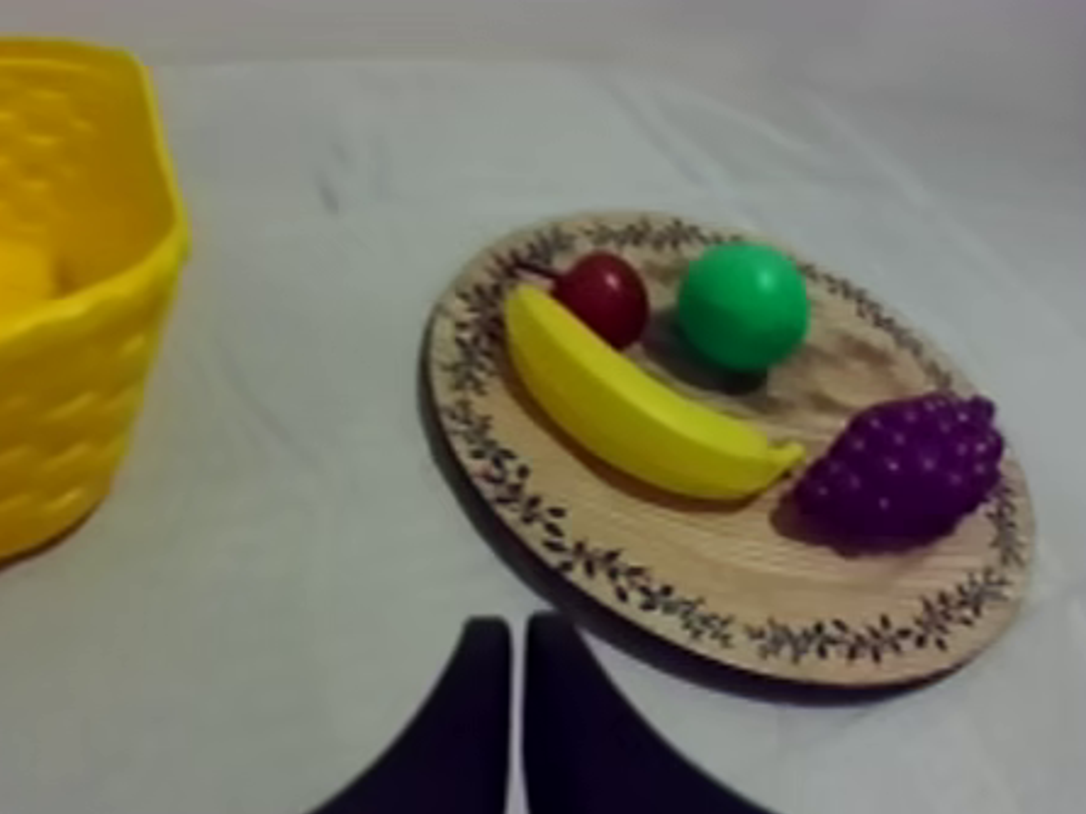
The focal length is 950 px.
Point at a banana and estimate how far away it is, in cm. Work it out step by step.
Location: (685, 447)
Edge pixels: (506, 335), (763, 489)
Apparent size = √((763 − 506)² + (489 − 335)²) = 300 px
True size ≈ 13.3 cm
Depth = focal length × true size ÷ apparent size = 950 × 13.3 ÷ 300 = 42.1 cm
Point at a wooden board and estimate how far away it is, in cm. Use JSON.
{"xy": [804, 612], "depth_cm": 36.7}
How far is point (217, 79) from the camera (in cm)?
60.2
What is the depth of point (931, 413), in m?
0.402
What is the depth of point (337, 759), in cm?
29.1
